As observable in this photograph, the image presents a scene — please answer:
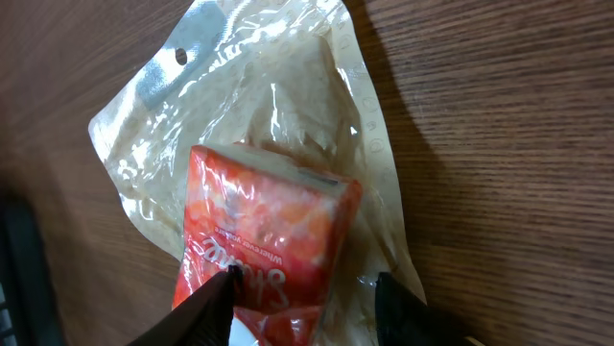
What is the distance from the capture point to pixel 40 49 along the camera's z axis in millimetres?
301

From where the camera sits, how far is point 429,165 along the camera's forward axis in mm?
111

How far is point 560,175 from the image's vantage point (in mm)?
90

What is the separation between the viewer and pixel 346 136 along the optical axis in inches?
4.65

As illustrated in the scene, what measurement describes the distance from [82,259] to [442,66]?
0.379m

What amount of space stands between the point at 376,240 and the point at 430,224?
0.020 m

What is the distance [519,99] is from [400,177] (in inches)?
1.75

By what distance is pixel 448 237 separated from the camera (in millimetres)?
110

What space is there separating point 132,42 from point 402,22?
0.599ft

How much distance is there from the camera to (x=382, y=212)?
0.114 meters

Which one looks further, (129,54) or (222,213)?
(129,54)

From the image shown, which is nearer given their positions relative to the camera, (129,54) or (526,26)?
(526,26)

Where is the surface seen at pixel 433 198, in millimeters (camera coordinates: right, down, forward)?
(46, 10, 111)

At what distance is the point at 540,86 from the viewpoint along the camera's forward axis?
0.090m

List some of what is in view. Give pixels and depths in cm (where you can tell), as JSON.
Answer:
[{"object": "bag", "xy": [248, 106]}, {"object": "packet", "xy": [264, 239], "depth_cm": 9.5}]

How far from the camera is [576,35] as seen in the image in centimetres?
8.4

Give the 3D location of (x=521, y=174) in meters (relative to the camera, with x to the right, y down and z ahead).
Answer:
(0.067, 0.001, 0.096)
